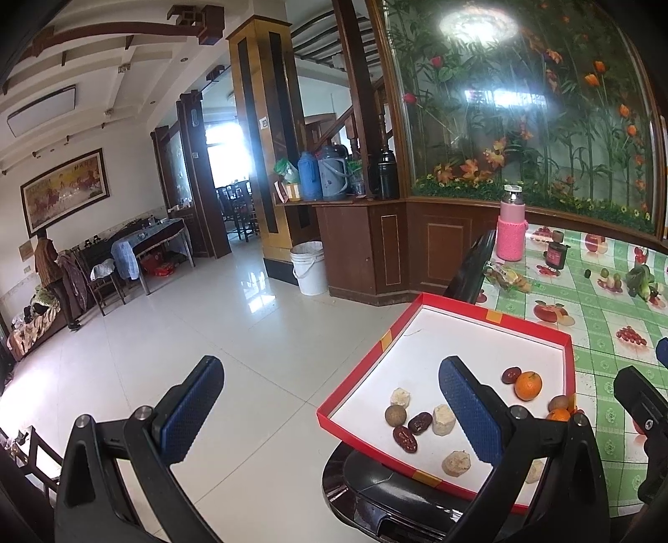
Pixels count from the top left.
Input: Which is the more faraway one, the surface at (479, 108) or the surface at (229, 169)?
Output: The surface at (229, 169)
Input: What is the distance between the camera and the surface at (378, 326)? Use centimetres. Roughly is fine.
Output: Approx. 161 cm
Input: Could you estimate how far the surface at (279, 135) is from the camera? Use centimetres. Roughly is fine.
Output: Approx. 182 cm
